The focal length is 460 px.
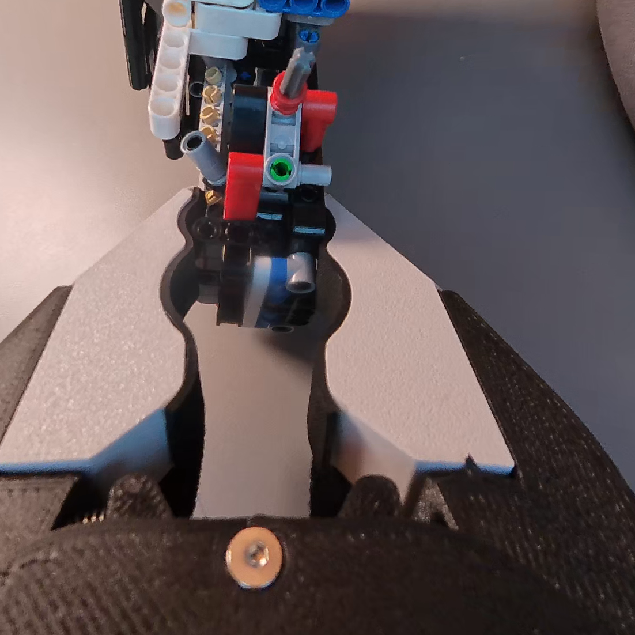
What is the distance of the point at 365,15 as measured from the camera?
25.4 centimetres

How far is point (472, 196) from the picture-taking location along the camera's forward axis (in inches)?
8.03

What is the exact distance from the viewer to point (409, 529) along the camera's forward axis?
0.059 meters

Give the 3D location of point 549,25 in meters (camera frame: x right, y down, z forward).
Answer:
(0.120, -0.154, 0.237)

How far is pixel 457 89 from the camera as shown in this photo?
0.743 feet

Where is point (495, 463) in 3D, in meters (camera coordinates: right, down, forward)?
(0.024, 0.019, 0.072)

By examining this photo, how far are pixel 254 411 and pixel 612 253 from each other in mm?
147

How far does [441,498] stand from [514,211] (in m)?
0.163

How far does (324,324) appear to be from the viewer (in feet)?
0.617

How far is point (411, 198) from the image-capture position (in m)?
0.206

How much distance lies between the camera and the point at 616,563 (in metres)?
0.064

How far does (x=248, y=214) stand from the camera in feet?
0.350

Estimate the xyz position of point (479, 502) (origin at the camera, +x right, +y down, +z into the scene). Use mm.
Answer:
(20, 22, 67)

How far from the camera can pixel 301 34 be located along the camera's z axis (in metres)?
0.114
